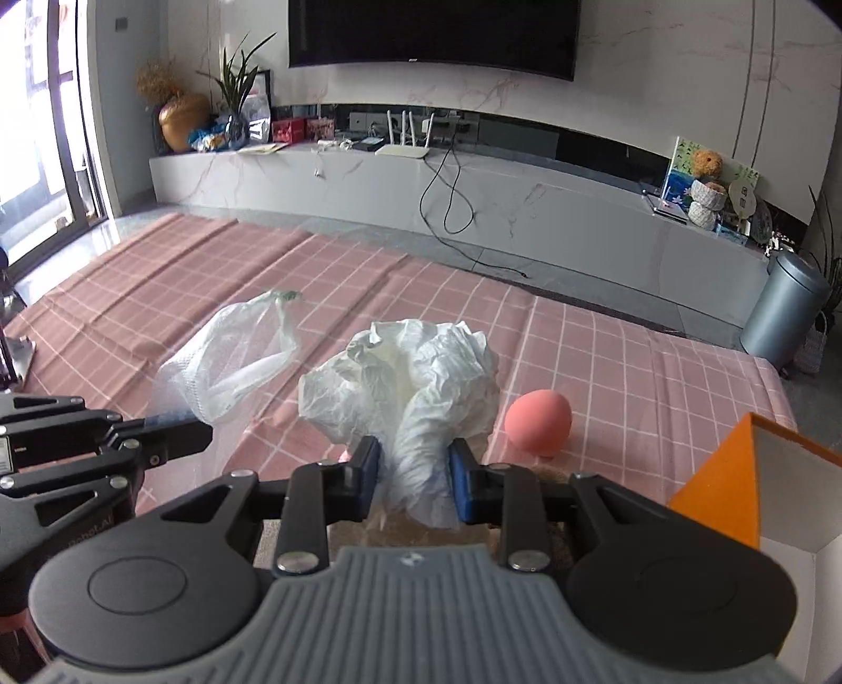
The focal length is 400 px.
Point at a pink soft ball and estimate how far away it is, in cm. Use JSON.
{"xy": [538, 421], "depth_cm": 27.7}
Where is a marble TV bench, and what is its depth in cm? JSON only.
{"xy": [474, 195], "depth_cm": 135.4}
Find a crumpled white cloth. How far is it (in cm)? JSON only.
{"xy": [411, 379], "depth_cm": 15.2}
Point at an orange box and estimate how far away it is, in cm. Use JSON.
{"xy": [727, 479], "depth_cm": 17.3}
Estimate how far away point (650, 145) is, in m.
1.159
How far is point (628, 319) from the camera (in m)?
1.199
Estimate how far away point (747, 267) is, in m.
1.033
